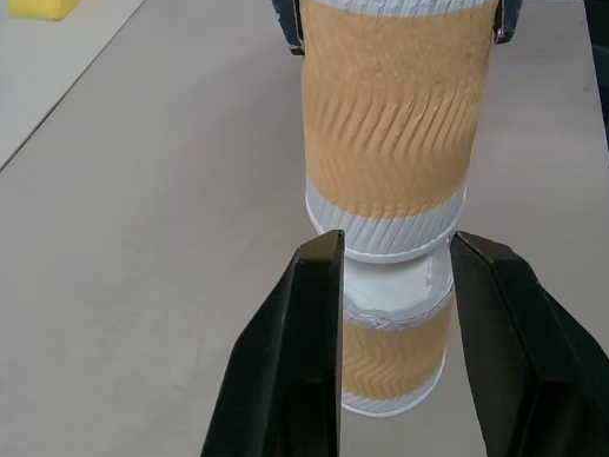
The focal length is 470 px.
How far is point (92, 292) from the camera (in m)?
0.245
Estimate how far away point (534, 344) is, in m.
0.066
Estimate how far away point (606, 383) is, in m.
0.064
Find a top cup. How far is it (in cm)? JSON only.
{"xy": [397, 6], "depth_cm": 9.5}
